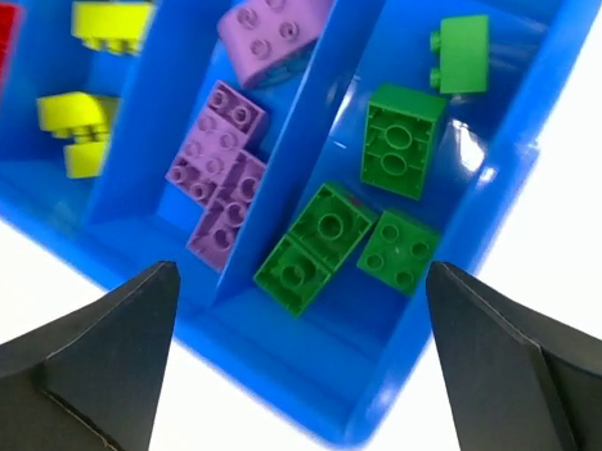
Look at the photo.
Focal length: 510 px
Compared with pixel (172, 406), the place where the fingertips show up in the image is higher.
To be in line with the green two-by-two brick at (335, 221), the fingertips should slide 16 mm to the right.
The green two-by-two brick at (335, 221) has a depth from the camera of 261 mm.
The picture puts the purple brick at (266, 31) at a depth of 239 mm.
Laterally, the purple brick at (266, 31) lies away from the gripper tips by 17 mm to the left.
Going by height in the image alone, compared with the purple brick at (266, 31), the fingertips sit lower.
